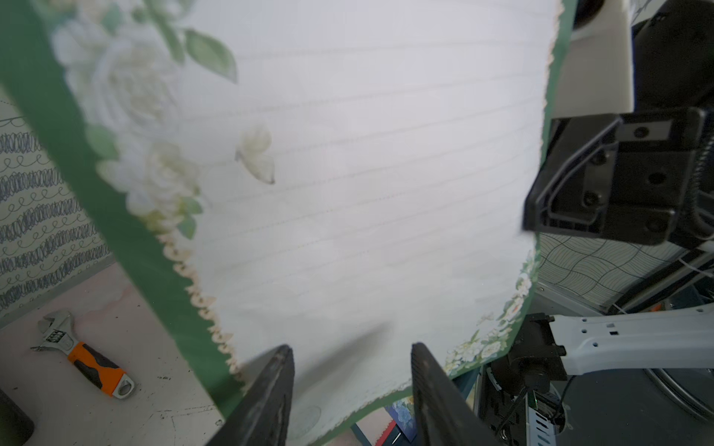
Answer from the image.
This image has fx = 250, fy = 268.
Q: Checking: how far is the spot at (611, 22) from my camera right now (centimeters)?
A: 12.4
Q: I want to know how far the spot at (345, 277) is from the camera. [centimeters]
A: 9.0
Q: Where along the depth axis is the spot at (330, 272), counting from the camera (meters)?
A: 0.087
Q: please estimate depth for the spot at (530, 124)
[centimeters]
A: 9.6
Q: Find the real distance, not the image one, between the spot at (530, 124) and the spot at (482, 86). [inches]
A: 1.3
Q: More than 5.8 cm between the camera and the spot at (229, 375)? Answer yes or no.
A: yes
